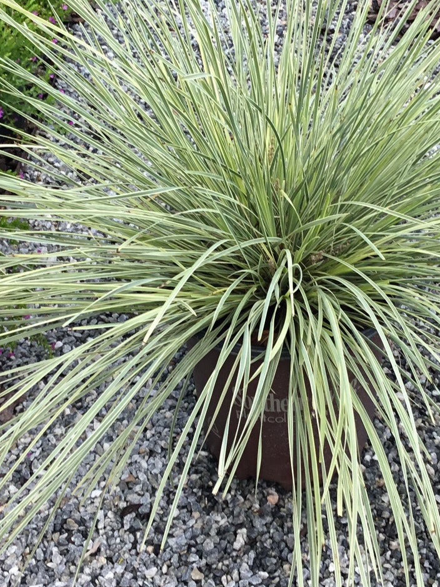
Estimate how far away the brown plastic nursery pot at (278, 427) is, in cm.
131.2
